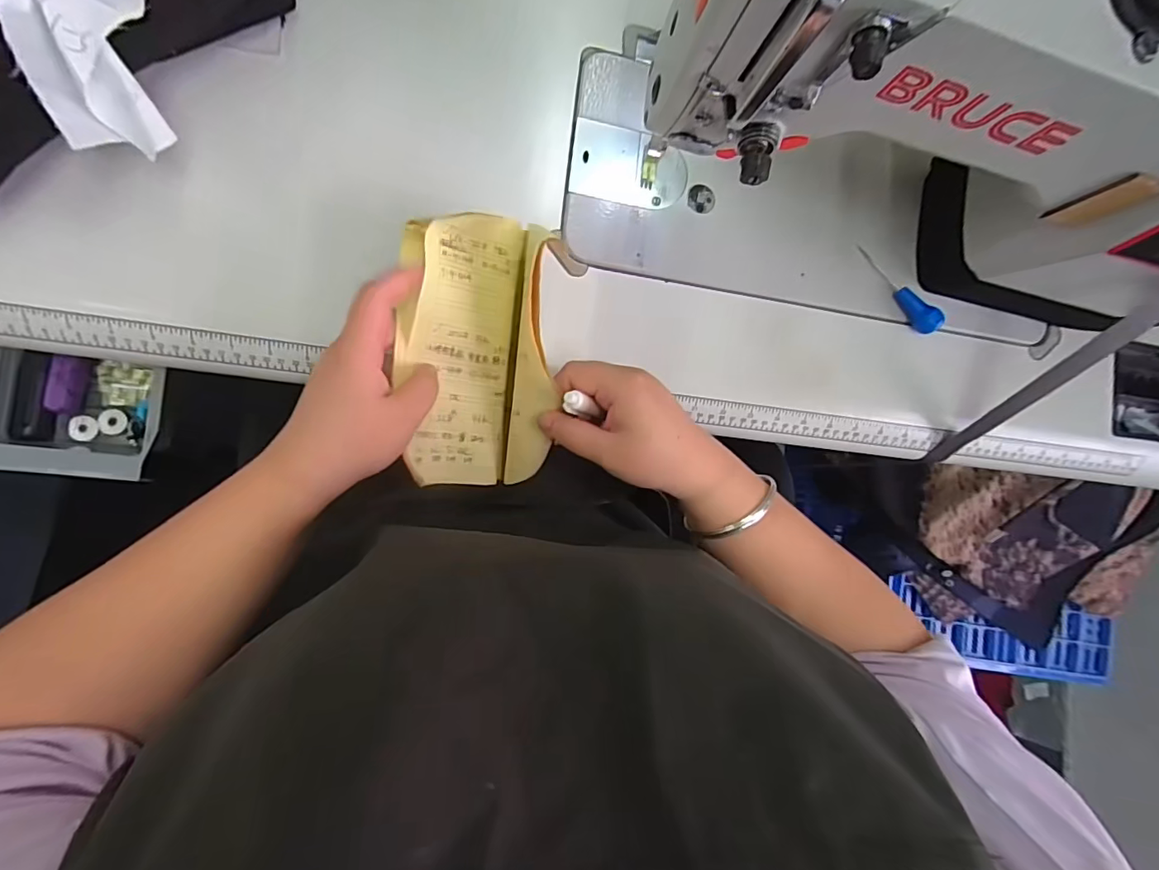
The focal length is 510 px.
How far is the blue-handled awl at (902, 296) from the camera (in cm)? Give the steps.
Endpoints: (857, 249), (945, 319)
Real size ≈ 10.0 cm
Size in the image = √((945 − 857)² + (319 − 249)²) = 112 px
Depth = focal length × real size ÷ size in the image = 510 × 10.0 ÷ 112 = 45.5 cm
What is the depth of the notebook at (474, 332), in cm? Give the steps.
Endpoints: (476, 212), (474, 485)
Real size ≈ 18.7 cm
Size in the image = √((476 − 474)² + (485 − 212)²) = 273 px
Depth = focal length × real size ÷ size in the image = 510 × 18.7 ÷ 273 = 34.9 cm
